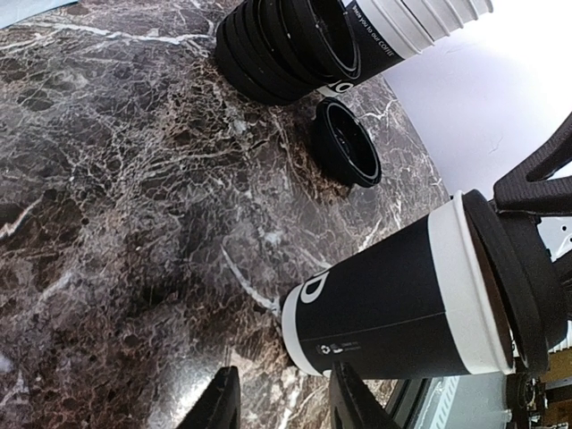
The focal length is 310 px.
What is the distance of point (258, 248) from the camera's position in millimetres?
180

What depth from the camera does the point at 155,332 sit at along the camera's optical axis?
0.123 meters

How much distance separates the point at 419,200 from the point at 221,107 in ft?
1.012

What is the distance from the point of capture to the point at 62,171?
0.382ft

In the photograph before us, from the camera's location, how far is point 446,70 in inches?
19.57

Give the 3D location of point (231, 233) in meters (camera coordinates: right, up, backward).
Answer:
(-0.027, -0.010, -0.171)

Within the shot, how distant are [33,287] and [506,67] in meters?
0.701

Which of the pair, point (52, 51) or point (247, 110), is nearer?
point (52, 51)

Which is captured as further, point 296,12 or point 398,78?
point 398,78

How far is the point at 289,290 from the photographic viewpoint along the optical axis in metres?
0.185

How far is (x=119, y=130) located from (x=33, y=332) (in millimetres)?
107

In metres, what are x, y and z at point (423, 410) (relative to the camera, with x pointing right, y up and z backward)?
(0.143, -0.192, -0.237)

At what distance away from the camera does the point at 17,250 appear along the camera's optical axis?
3.67 inches

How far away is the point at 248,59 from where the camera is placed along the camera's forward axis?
0.601ft

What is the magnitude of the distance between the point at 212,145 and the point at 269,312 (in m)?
0.105

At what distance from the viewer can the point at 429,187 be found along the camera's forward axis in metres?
0.448

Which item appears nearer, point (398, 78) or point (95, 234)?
point (95, 234)

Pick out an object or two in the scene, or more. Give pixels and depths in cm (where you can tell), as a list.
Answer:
- marble table (117, 179): 13.5 cm
- loose lid (347, 143)
